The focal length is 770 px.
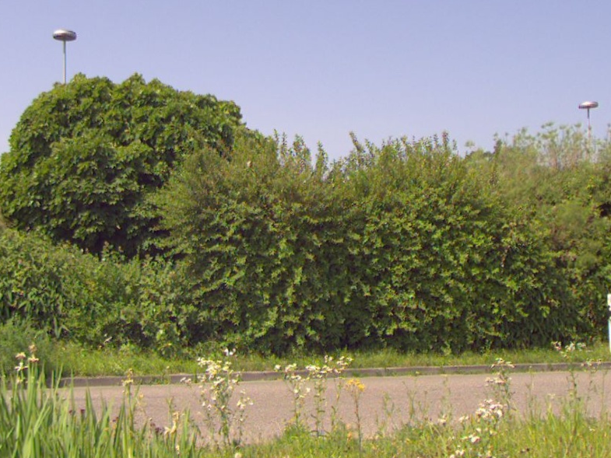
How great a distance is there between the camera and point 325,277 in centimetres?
1244

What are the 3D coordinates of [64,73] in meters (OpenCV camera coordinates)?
(-4.81, -2.99, 14.90)

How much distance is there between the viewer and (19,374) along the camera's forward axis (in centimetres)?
978

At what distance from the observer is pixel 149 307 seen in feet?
37.0

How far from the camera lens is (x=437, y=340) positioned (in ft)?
43.9

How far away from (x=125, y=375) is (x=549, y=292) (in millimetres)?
8000

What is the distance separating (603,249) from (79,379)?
1045cm

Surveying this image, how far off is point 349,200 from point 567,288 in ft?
15.7

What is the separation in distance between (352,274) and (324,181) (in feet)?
5.04

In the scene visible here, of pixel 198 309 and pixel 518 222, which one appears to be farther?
pixel 518 222

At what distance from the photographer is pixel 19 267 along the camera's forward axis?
11271mm

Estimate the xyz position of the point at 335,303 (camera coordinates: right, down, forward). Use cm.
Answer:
(47, 118, 1270)

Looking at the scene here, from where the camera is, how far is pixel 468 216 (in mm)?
13031

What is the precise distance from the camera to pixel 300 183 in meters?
12.2

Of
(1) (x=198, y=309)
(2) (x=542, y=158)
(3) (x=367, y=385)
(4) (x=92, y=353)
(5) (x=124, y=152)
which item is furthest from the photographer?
(2) (x=542, y=158)

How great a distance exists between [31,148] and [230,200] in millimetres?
5106

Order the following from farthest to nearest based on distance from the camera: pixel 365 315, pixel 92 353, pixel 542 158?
1. pixel 542 158
2. pixel 365 315
3. pixel 92 353

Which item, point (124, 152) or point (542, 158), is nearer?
point (124, 152)

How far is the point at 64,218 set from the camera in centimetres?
1362

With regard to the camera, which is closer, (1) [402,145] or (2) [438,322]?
(2) [438,322]

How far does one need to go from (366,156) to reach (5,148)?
274 inches

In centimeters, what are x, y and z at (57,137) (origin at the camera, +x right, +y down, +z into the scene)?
(-470, -168, 1413)

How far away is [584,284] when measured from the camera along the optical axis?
1501 centimetres
